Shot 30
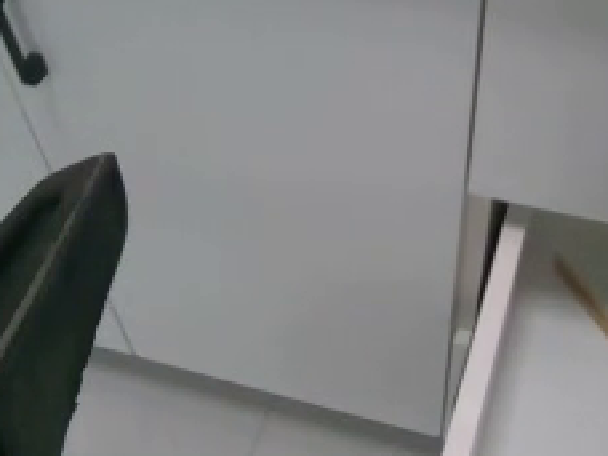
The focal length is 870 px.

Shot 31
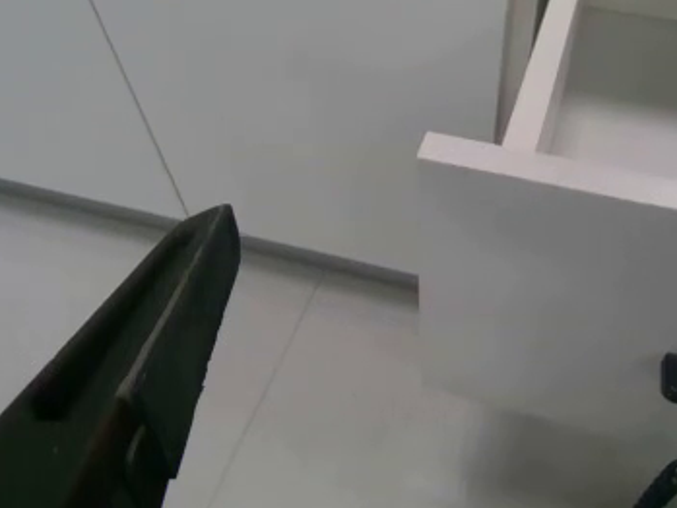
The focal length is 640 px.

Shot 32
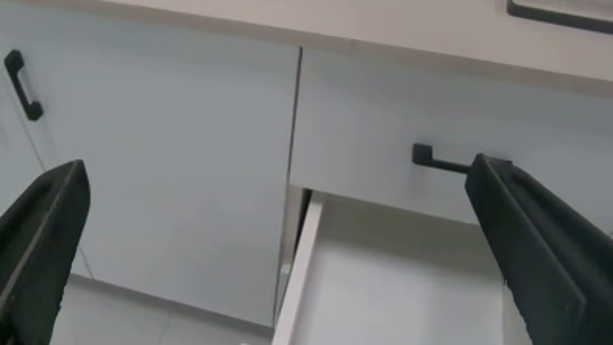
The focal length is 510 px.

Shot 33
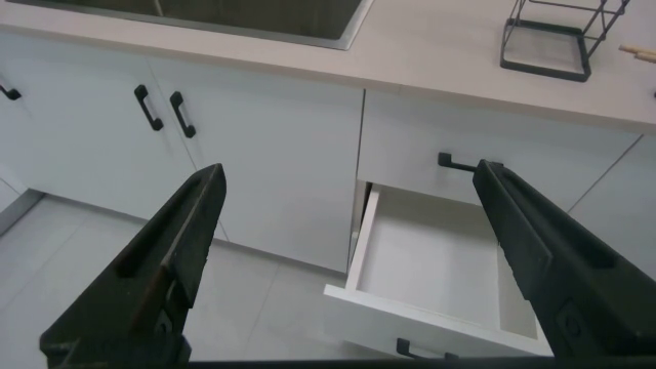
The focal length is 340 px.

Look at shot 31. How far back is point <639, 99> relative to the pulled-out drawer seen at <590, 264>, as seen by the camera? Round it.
About 0.26 metres.
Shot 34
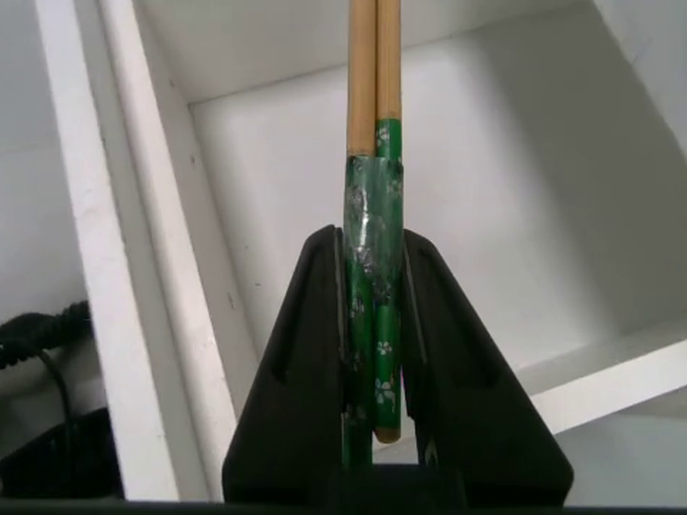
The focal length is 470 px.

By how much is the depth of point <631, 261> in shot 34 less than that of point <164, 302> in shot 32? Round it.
0.74 metres.
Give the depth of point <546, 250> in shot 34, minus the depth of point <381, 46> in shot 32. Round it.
-0.12 metres.
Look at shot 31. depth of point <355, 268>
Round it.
About 0.87 metres.
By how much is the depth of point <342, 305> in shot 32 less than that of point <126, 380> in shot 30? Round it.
0.44 metres.
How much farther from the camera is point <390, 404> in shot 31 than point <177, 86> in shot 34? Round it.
0.43 metres.
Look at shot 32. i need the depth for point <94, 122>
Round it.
About 0.65 metres.
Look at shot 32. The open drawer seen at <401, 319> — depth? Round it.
About 0.76 metres.
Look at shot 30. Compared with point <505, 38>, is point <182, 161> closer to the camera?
Nope.
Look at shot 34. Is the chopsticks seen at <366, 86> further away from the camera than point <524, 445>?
Yep.
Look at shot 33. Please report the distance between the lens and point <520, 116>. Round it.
About 0.47 metres.
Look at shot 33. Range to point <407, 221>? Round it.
About 0.81 metres.
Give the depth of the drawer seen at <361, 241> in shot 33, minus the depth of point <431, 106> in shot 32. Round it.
0.08 metres.
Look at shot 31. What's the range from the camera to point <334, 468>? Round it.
About 0.74 metres.
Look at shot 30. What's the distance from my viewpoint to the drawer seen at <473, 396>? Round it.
About 0.60 metres.
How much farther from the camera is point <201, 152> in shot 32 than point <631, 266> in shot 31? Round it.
0.39 metres.
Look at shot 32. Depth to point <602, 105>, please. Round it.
About 0.51 metres.
